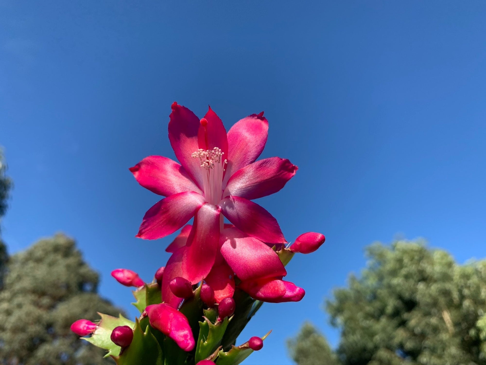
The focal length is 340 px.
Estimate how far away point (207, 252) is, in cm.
10.2
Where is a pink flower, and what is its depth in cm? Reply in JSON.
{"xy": [210, 188], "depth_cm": 11.7}
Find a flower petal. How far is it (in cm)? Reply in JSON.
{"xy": [185, 139], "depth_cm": 12.1}
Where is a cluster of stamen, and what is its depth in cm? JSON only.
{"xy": [212, 172], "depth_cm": 11.8}
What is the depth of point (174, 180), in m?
0.12
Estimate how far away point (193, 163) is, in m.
0.12
